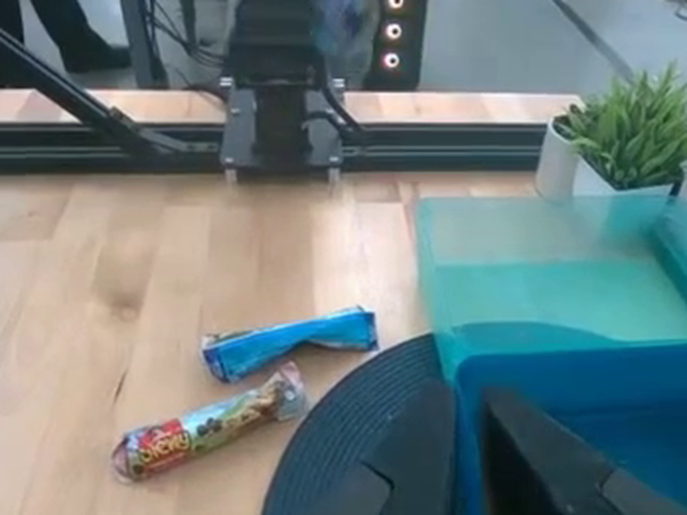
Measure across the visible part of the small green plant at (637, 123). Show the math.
Real size: about 9.5 cm
Edge pixels: (628, 83), (651, 183)
Size in the image = sqrt((651 - 628)^2 + (183 - 83)^2) = 103 px
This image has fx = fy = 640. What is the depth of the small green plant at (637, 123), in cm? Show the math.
Distance from the camera = focal length * real size / size in the image = 640 * 9.5 / 103 = 59.0 cm
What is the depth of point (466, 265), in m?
0.62
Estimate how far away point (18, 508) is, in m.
0.40
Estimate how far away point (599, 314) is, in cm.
57.9
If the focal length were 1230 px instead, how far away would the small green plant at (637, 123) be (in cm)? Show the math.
Distance from the camera = focal length * real size / size in the image = 1230 * 9.5 / 103 = 113.4 cm
